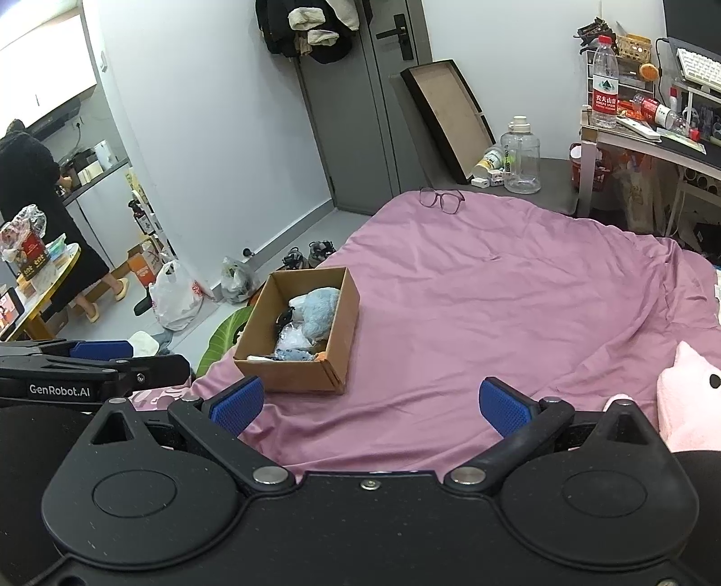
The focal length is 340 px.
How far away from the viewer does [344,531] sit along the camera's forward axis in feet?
0.142

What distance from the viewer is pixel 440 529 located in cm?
4.3

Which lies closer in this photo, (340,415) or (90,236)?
(340,415)

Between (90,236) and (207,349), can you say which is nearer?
(207,349)

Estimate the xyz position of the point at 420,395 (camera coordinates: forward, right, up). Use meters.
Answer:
(0.456, 0.071, -0.136)

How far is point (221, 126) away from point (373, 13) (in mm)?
845

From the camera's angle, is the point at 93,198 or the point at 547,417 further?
the point at 93,198

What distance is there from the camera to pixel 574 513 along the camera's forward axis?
0.132 ft

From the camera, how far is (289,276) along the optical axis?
23.68 inches

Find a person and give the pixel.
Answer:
(29, 174)

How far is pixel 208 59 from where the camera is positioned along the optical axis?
1.095m

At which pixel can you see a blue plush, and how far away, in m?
(318, 309), 0.536 m

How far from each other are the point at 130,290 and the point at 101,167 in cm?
98.7

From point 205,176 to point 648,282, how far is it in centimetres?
162.7

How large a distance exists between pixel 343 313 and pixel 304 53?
1.324 metres

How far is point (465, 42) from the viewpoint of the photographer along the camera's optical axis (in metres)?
0.942

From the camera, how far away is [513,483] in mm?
52

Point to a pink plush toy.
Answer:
(690, 406)

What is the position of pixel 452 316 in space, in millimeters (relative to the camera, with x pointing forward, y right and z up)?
(557, 140, -31)

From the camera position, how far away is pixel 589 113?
2.088ft
